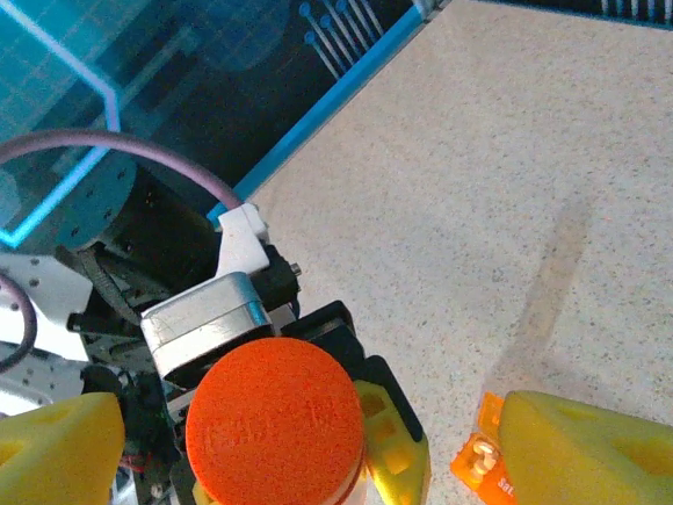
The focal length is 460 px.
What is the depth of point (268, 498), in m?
0.113
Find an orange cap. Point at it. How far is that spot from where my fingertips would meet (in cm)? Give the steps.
Where the fingertips would meet: at (310, 414), depth ≈ 9.3 cm
Orange cap: at (274, 427), depth ≈ 12.4 cm
Ahead = object depth − fingertip depth = 12.4 − 9.3 = 3.1 cm
Right of the fingertips ≈ -0.9 cm
Down from the fingertips ≈ 1.5 cm
Total distance = √(ahead² + right² + down²) = √(3.1² + (-0.9)² + 1.5²) = 3.6 cm
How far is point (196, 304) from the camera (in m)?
0.156
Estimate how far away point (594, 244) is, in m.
0.411
